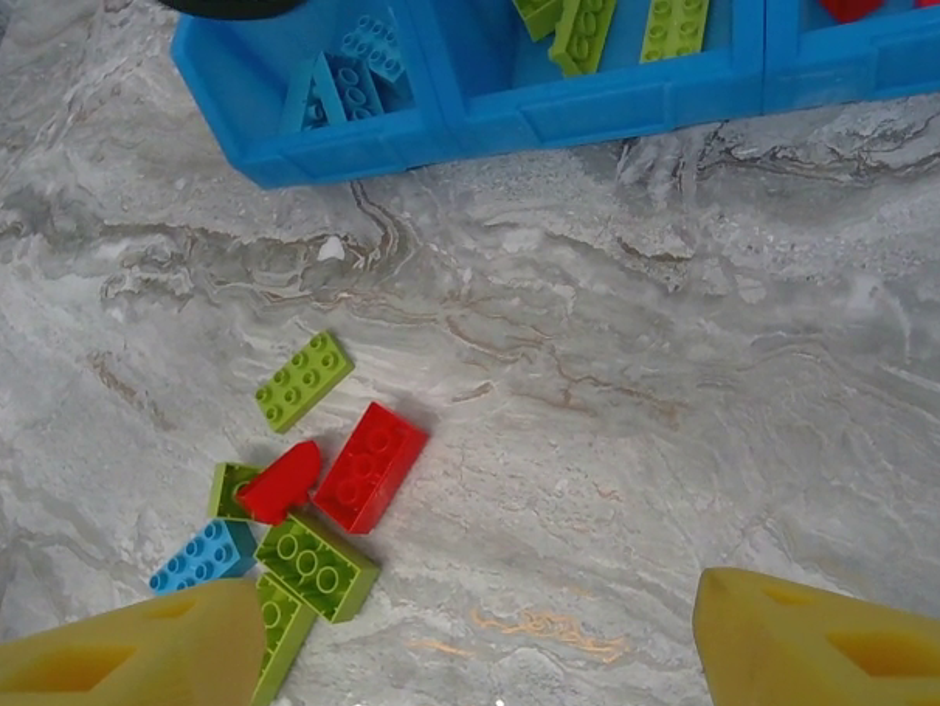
Which of the image's two halves, left or right, should you print if you want the light blue lego seen at (217, 551) out of the print?
Right
To shift a digital zoom from framing the light blue lego seen at (217, 551) to framing the red lego seen at (383, 446), which horizontal direction must the view pan in the image, left or right?
Right
